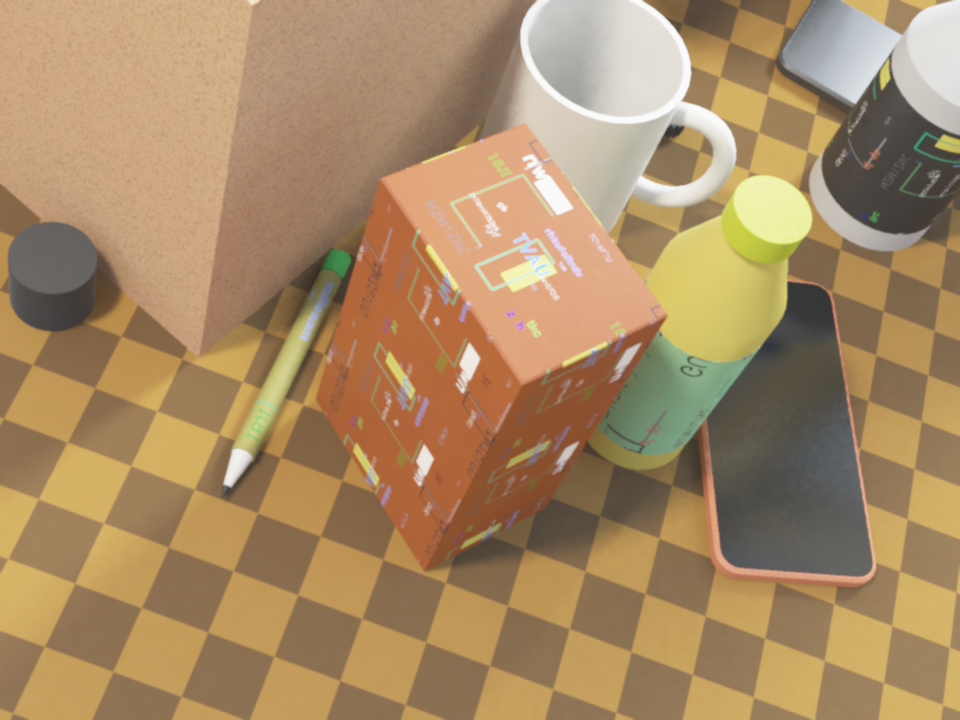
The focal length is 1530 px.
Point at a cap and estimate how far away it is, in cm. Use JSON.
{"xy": [52, 276], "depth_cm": 62.5}
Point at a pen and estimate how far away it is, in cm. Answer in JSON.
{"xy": [286, 366], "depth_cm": 65.2}
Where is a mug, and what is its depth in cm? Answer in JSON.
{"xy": [608, 80], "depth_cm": 72.7}
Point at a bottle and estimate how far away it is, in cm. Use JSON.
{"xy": [706, 321], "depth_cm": 58.0}
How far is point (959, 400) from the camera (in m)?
0.741
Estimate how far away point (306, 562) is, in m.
0.621
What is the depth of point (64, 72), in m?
0.576
